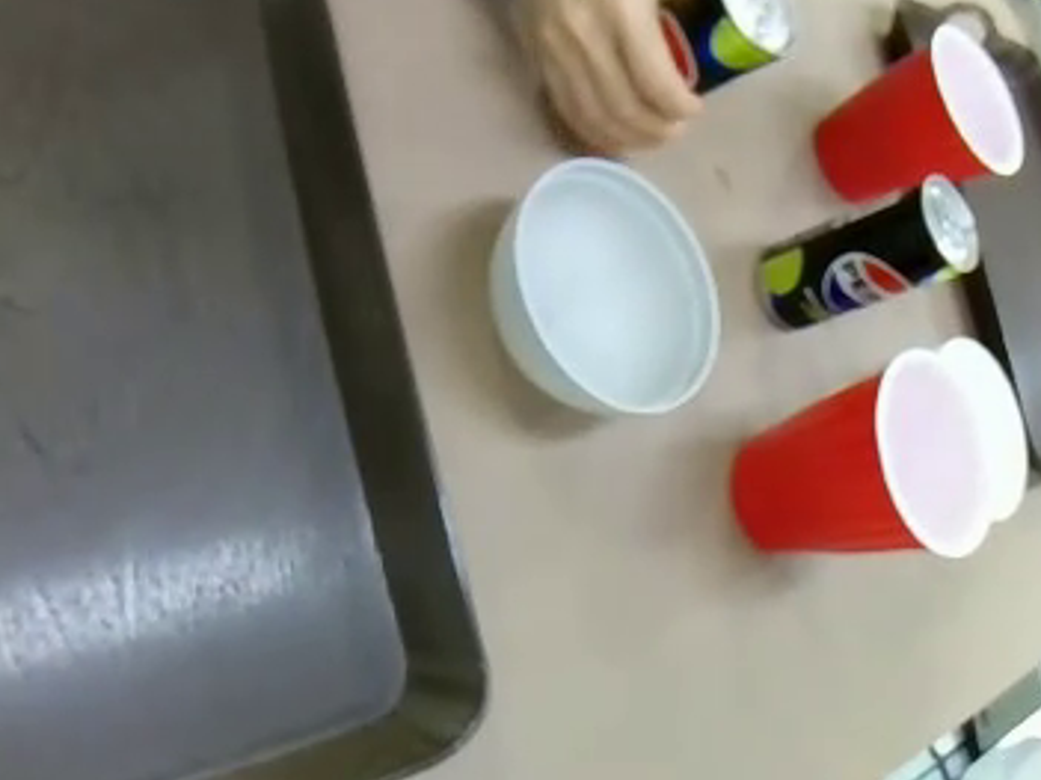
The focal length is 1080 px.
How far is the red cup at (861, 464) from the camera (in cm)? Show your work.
Physical size ≈ 8.1 cm
Opposite edges: (861, 384), (861, 550)
Size in pixels = 550 − 384 = 166 px
Distance from the camera = focal length × physical size ÷ size in pixels = 1080 × 8.1 ÷ 166 = 52.7 cm
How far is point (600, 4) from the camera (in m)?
0.47
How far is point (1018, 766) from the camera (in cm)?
90.8
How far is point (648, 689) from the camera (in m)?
0.53
